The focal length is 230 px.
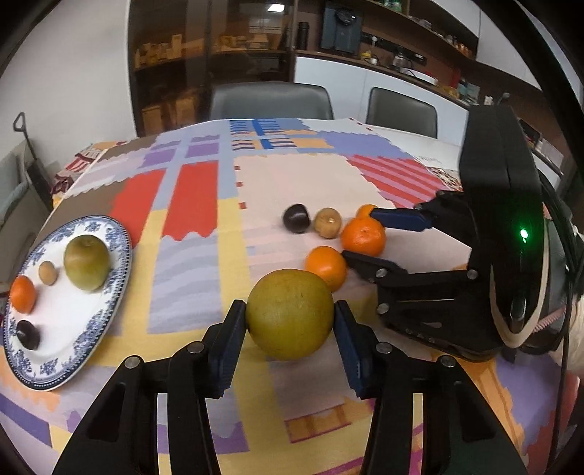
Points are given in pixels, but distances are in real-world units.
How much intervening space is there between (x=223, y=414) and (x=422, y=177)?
0.45m

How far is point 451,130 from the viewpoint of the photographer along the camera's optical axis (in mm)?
1191

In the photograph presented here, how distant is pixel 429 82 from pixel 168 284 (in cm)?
161.4

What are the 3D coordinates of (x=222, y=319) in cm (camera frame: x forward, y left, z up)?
(14.8, 4.7, -5.0)

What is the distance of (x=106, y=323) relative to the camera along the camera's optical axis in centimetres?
11.6

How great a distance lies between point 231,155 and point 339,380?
0.35 metres

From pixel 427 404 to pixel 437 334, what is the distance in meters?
0.05

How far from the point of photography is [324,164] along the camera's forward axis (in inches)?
13.13

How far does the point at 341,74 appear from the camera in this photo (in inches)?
33.46

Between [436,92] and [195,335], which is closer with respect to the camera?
[195,335]

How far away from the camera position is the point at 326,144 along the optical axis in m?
0.41

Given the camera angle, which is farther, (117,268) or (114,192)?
(114,192)

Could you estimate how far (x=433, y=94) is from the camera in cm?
97.1

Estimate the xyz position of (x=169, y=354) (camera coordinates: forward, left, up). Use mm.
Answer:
(124, 81, -72)

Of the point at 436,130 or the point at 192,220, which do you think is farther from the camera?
the point at 436,130

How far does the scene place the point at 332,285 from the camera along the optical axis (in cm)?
15.8

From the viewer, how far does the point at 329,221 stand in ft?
0.66
